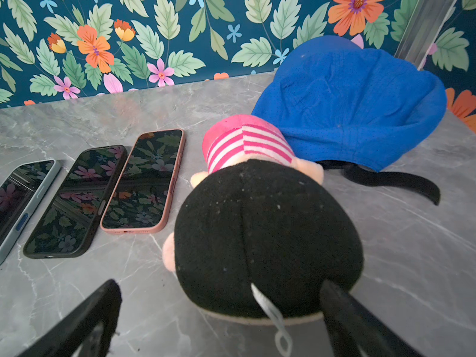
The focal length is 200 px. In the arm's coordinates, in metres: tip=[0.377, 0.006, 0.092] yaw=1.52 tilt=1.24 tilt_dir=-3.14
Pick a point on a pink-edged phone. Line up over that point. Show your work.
Pink-edged phone: pixel (143, 181)
Where the gripper would land: (232, 325)
Offset right in the picture ≈ -0.098 m
Offset up in the picture ≈ 0.140 m
Picture right, in the arm's axes = (cos(yaw), sin(yaw)) = (cos(1.52), sin(1.52)) = (0.051, 0.999)
Picture up, in the arm's axes = (-sin(yaw), cos(yaw)) = (-0.999, 0.051)
Move = offset right · picture right + offset up · picture up = -0.098 · (0.051, 0.999) + 0.140 · (-0.999, 0.051) = (-0.145, -0.091) m
Target = tip + move = (0.377, 0.006) + (-0.145, -0.091) = (0.232, -0.085) m
Length of the move = √((-0.145)² + (-0.091)²) = 0.171 m
Lined up already (within 0.02 m)? 0.171 ≥ 0.02, so no
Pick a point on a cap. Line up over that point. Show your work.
Cap: pixel (352, 99)
Where the gripper would land: (232, 325)
Offset right in the picture ≈ 0.164 m
Offset up in the picture ≈ 0.200 m
Picture right, in the arm's axes = (cos(yaw), sin(yaw)) = (cos(1.52), sin(1.52)) = (0.051, 0.999)
Picture up, in the arm's axes = (-sin(yaw), cos(yaw)) = (-0.999, 0.051)
Move = offset right · picture right + offset up · picture up = 0.164 · (0.051, 0.999) + 0.200 · (-0.999, 0.051) = (-0.191, 0.174) m
Target = tip + move = (0.377, 0.006) + (-0.191, 0.174) = (0.186, 0.180) m
Length of the move = √((-0.191)² + 0.174²) = 0.258 m
Lined up already (within 0.02 m)? 0.258 ≥ 0.02, so no
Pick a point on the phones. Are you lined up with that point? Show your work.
Phones: pixel (79, 199)
Where the gripper would land: (232, 325)
Offset right in the picture ≈ -0.179 m
Offset up in the picture ≈ 0.124 m
Picture right, in the arm's axes = (cos(yaw), sin(yaw)) = (cos(1.52), sin(1.52)) = (0.051, 0.999)
Picture up, in the arm's axes = (-sin(yaw), cos(yaw)) = (-0.999, 0.051)
Move = offset right · picture right + offset up · picture up = -0.179 · (0.051, 0.999) + 0.124 · (-0.999, 0.051) = (-0.133, -0.172) m
Target = tip + move = (0.377, 0.006) + (-0.133, -0.172) = (0.244, -0.166) m
Length of the move = √((-0.133)² + (-0.172)²) = 0.217 m
Lined up (within 0.02 m)? 0.217 ≥ 0.02, so no
